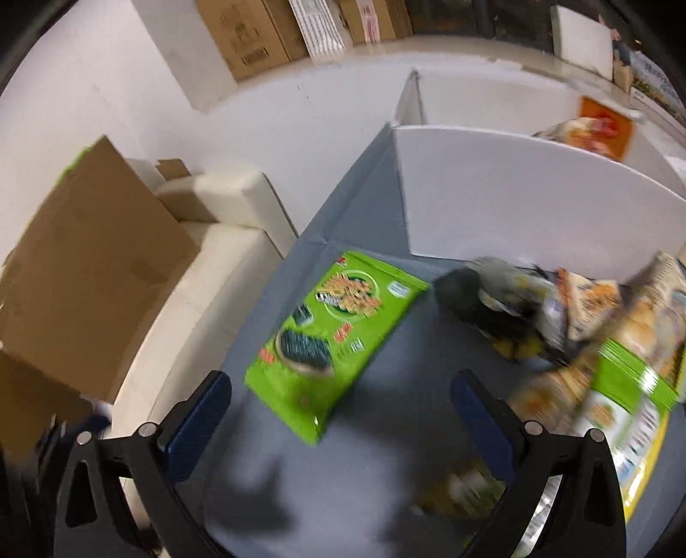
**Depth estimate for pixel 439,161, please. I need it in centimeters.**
It's about 13.3 centimeters away.

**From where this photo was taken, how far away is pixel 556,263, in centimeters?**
It's 15.9 centimeters away.

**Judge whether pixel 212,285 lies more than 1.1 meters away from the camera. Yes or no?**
No

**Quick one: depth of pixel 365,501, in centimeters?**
Looks like 13.2 centimeters.

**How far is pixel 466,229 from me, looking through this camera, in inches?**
6.8 inches from the camera.

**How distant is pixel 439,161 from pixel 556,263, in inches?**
Somewhere around 5.2 inches.

